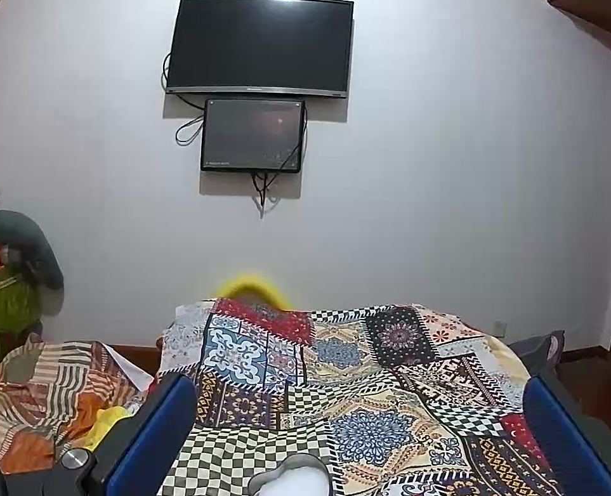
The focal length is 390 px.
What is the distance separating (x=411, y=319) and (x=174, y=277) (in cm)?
104.9

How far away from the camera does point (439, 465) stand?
0.40m

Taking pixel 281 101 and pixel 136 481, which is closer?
pixel 136 481

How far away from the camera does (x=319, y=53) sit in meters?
1.42

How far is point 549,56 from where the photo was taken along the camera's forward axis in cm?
154.3

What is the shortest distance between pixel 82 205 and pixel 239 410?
4.365 feet

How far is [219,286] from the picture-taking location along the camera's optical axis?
1626 mm

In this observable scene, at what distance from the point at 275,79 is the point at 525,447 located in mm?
1435

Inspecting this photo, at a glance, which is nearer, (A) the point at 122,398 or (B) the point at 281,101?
(A) the point at 122,398

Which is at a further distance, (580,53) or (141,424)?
(580,53)

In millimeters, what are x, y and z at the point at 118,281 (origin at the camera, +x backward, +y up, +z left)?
(-1580, -136, 832)

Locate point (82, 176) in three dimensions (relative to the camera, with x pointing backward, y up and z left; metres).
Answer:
(-1.489, 0.315, 0.986)

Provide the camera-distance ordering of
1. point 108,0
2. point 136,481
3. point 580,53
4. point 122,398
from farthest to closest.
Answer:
1. point 580,53
2. point 108,0
3. point 122,398
4. point 136,481

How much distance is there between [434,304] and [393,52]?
3.807ft

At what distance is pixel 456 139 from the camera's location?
159.2 centimetres

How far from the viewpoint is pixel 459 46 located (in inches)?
59.69

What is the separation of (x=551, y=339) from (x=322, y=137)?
1.39m

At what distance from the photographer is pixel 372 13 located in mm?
1469

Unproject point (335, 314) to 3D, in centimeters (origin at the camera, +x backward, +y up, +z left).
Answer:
(-105.7, -18.3, -8.0)

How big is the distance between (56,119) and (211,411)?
1547mm

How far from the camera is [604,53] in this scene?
1552 millimetres

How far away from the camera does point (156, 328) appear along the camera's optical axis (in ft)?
5.35

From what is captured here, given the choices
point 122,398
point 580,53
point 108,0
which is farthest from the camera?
point 580,53
